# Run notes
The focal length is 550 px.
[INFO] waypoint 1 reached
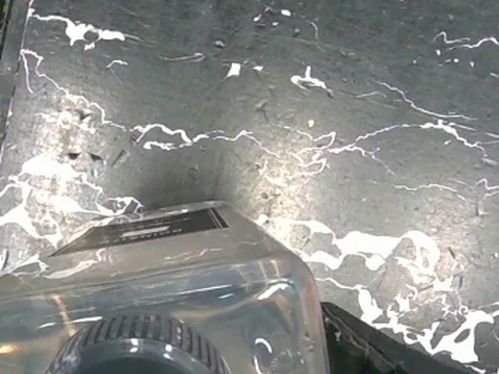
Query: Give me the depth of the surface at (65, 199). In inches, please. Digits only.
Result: 10.0
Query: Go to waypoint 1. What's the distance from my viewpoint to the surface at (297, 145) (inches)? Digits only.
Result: 10.5
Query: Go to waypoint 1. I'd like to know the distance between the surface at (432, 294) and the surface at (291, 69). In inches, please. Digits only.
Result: 5.0
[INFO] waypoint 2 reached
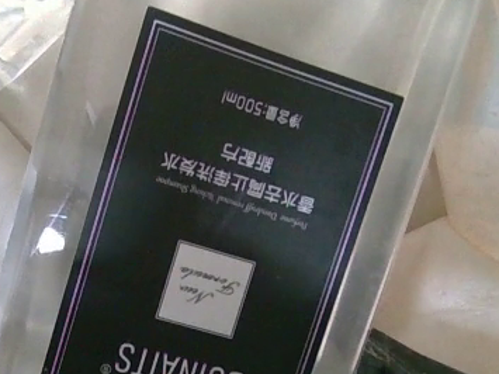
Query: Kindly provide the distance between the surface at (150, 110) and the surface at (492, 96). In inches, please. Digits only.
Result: 3.9
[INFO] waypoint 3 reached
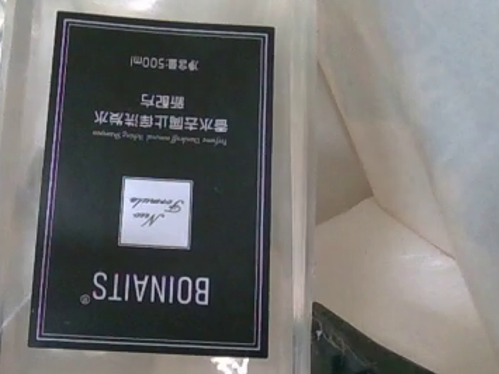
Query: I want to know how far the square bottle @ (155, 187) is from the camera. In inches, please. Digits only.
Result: 4.7
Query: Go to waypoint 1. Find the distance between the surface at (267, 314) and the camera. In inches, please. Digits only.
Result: 4.1
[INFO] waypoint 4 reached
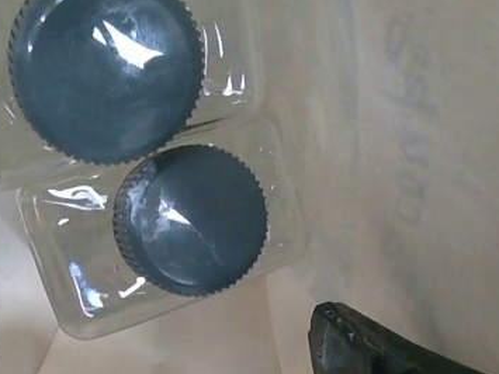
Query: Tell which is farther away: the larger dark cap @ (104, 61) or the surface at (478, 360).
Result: surface at (478, 360)
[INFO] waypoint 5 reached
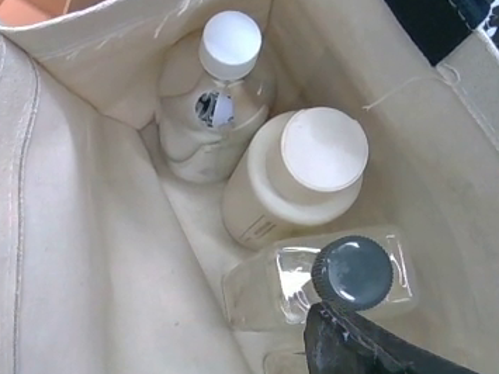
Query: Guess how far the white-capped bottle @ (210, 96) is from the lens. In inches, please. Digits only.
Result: 12.9
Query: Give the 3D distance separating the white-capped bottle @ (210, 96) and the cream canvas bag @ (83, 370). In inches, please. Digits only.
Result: 6.7
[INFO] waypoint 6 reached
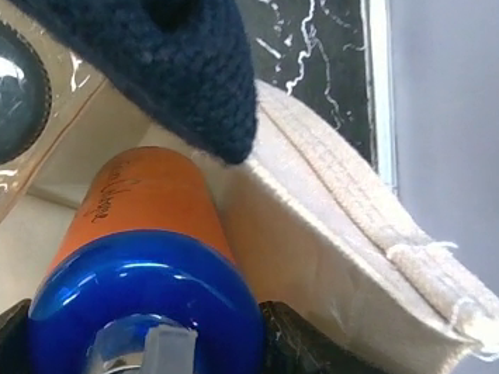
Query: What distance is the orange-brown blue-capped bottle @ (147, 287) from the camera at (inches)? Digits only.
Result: 4.5
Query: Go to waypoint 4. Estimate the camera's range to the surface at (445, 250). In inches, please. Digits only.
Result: 4.9
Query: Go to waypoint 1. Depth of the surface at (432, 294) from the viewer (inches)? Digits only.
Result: 11.0
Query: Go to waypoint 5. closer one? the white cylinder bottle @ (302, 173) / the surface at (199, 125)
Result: white cylinder bottle @ (302, 173)
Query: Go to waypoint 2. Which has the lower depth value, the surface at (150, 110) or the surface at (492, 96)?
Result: surface at (150, 110)
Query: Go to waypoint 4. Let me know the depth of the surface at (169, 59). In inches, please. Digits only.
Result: 4.1
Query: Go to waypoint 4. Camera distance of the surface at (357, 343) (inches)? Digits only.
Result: 4.5
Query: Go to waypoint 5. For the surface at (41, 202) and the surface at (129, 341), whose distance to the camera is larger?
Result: surface at (129, 341)
